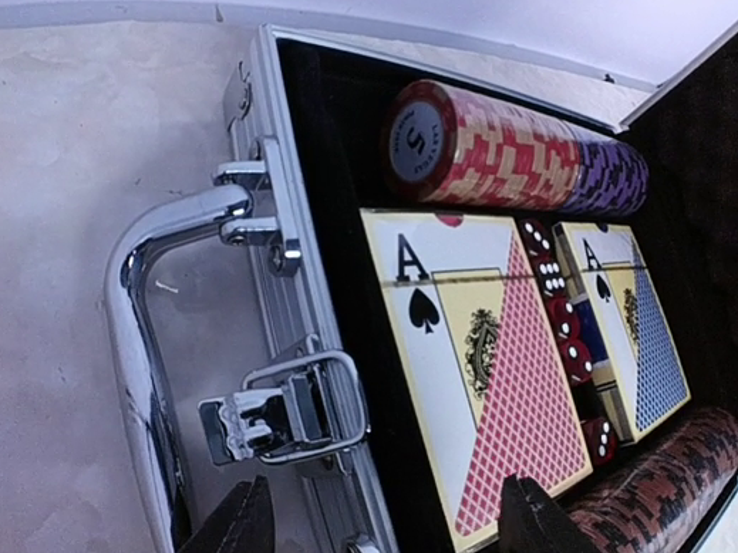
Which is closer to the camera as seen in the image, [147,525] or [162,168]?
[147,525]

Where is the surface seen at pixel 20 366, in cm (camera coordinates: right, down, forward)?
(-7.8, 2.1, 9.3)

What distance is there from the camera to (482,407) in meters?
0.126

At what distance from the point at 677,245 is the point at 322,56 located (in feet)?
0.628

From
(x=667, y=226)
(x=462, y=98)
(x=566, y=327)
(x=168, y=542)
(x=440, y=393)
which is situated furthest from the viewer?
(x=667, y=226)

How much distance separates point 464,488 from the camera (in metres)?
0.114

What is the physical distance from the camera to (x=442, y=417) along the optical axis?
11.9cm

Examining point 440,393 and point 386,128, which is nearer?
point 440,393

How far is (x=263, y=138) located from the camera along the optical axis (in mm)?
115

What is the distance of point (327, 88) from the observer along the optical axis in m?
0.147

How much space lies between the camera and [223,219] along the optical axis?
107mm

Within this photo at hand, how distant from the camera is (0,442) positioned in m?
0.085

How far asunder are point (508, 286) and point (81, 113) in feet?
0.448

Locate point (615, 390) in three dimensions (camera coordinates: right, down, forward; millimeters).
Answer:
(91, 43, 168)

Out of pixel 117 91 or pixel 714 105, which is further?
pixel 714 105

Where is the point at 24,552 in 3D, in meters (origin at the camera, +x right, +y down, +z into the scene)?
(-0.073, 0.059, 0.078)

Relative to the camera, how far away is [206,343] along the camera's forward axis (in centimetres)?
12.1

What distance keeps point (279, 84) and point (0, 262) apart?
0.273 ft

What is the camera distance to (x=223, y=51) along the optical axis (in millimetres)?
158

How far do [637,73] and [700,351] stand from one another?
14.31 inches

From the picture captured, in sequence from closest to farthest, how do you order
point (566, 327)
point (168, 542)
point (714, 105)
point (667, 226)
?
point (168, 542) → point (566, 327) → point (714, 105) → point (667, 226)

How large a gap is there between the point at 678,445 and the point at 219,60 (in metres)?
0.220

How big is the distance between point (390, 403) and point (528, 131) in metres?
0.104
